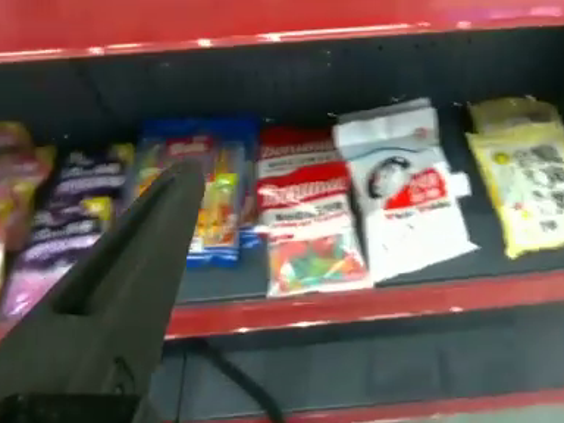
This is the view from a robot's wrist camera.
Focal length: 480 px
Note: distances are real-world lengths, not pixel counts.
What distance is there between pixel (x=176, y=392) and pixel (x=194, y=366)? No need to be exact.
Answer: About 0.05m
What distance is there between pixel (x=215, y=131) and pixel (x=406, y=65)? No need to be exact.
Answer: About 0.29m
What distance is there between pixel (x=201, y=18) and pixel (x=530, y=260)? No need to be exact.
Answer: About 0.50m
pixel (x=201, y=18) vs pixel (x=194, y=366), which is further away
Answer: Pixel (x=194, y=366)
